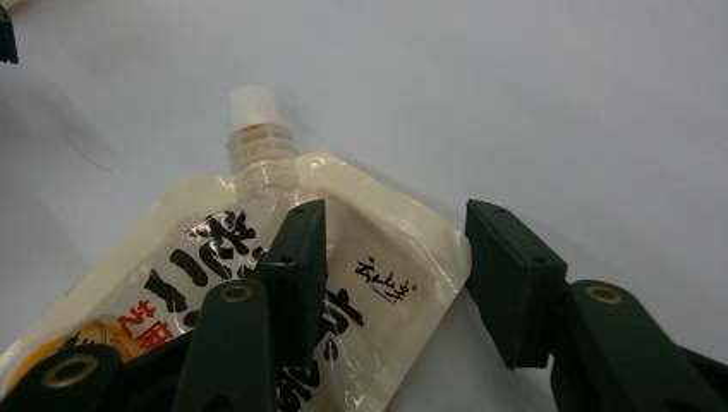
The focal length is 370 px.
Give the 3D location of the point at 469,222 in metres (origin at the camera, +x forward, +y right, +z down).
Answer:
(0.087, 0.025, 0.004)

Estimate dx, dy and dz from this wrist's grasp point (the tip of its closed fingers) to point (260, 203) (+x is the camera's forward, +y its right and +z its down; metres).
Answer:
(0.000, -0.040, -0.007)

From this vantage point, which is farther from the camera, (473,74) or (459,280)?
(473,74)

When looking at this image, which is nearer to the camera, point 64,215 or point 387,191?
point 387,191

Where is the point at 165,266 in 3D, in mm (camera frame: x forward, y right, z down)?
(106, -57, 18)

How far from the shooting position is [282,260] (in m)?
0.069

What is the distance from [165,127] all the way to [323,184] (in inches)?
2.89

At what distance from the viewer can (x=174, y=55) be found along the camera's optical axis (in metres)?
0.157

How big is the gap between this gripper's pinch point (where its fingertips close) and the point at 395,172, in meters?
0.021

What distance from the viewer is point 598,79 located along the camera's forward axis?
133 millimetres

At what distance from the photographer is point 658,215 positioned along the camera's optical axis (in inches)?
4.34

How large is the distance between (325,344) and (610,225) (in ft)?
0.293

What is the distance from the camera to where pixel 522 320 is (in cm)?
6.8

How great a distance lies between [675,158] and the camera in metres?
0.117

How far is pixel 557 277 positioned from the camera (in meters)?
0.066

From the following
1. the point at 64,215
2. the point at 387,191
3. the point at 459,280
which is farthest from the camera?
the point at 64,215

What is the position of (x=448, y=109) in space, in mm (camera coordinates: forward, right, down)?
(133, 30, -34)

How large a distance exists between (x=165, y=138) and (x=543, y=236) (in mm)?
135

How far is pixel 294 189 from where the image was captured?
0.372ft

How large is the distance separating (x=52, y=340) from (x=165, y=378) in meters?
0.067

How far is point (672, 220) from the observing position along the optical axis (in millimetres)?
109

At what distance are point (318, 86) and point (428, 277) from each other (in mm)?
87

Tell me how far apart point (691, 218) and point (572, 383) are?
3.17 inches

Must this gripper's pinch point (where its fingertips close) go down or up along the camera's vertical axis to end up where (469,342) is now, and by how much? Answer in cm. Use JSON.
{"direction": "down", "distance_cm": 3.0}

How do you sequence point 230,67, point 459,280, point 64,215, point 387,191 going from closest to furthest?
point 459,280
point 387,191
point 64,215
point 230,67

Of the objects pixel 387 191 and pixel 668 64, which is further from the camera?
pixel 668 64

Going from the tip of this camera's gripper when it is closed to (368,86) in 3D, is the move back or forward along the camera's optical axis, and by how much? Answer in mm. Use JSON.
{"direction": "forward", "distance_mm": 28}
